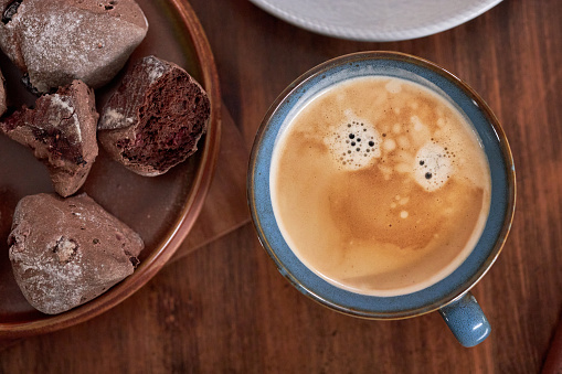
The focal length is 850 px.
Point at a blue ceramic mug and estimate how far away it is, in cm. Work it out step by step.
Position in the image: (462, 275)
Edge pixels: (309, 72), (484, 339)
Size in the image = sqrt((484 - 309)^2 + (339 - 72)^2) = 319 px
Actual size: about 11.7 cm
Distance from the camera = focal length * actual size / size in the image = 850 * 11.7 / 319 = 31.2 cm
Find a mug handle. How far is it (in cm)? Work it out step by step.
Position in the image: (466, 320)
Edge pixels: (454, 300), (480, 342)
Size in the image = sqrt((480 - 454)^2 + (342 - 300)^2) = 49 px
Actual size: about 1.8 cm
Distance from the camera = focal length * actual size / size in the image = 850 * 1.8 / 49 = 31.2 cm
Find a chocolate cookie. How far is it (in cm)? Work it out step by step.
Position in the image: (69, 250)
Edge pixels: (10, 248), (139, 253)
Size in the image = sqrt((139 - 10)^2 + (253 - 248)^2) = 129 px
Actual size: about 5.0 cm
Distance from the camera = focal length * actual size / size in the image = 850 * 5.0 / 129 = 32.9 cm
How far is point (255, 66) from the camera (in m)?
0.348
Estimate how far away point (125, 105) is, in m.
0.328
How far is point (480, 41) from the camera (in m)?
0.348
